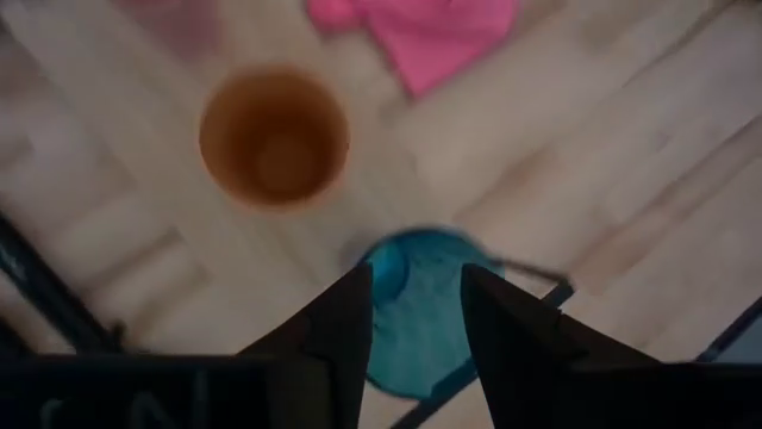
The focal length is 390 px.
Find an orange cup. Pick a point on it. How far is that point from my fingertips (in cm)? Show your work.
Where the fingertips would meet: pixel (419, 285), depth ≈ 11.0 cm
Orange cup: pixel (274, 136), depth ≈ 33.2 cm
Ahead = object depth − fingertip depth = 33.2 − 11.0 = 22.2 cm
Right of the fingertips ≈ -10.4 cm
Down from the fingertips ≈ -8.9 cm
Distance = √(ahead² + right² + down²) = √(22.2² + (-10.4)² + (-8.9)²) = 26.1 cm
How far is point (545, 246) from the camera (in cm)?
43.8
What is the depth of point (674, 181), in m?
0.471
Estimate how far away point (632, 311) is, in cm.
46.3
